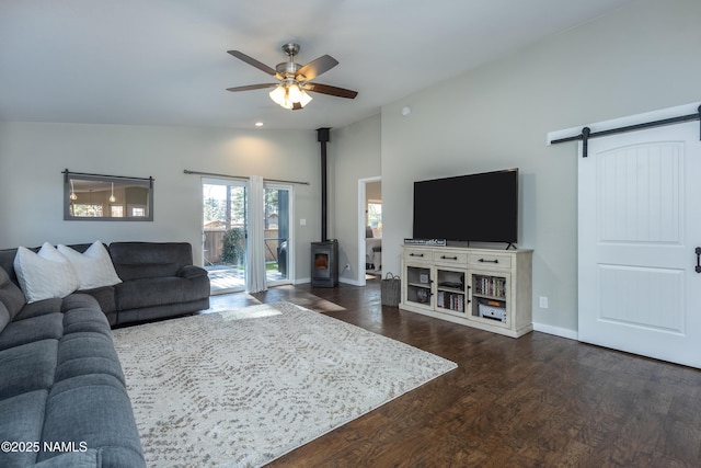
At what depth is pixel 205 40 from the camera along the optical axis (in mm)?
2848

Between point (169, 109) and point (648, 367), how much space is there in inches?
220

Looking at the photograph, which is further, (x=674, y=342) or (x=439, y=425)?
(x=674, y=342)

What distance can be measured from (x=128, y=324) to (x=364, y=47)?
13.0ft

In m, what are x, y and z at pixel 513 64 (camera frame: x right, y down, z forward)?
(1.78, -1.86, 3.67)

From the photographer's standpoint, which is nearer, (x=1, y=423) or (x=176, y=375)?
(x=1, y=423)

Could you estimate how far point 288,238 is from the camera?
21.0 ft

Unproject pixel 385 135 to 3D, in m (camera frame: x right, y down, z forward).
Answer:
(0.53, -1.52, 5.15)

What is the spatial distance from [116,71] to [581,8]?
4.24m

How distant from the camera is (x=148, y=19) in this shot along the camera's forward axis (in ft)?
8.17

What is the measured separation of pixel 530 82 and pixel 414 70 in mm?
1257

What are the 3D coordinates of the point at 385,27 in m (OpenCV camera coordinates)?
(0.31, -1.83, 2.97)

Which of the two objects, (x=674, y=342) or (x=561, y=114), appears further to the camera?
(x=561, y=114)

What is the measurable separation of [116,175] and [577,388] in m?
5.65

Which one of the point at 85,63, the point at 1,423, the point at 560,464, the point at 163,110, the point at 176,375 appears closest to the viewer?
the point at 1,423

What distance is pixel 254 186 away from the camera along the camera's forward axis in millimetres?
5785

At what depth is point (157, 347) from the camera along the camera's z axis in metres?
2.97

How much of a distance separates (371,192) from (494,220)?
6953 millimetres

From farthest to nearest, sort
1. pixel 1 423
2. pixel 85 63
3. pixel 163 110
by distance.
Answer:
pixel 163 110, pixel 85 63, pixel 1 423

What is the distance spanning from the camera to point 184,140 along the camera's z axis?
5.19 meters

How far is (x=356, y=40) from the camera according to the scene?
314 cm

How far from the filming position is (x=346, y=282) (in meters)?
6.49

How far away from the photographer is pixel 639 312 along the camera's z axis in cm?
287
